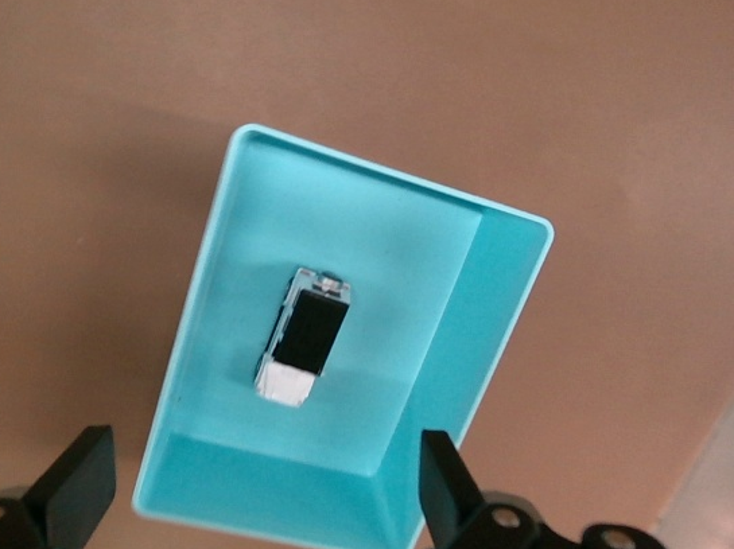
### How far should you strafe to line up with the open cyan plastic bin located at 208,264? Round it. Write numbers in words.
Left six centimetres

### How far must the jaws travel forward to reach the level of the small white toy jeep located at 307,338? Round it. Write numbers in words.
Twenty-seven centimetres

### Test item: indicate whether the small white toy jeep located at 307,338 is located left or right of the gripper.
Right

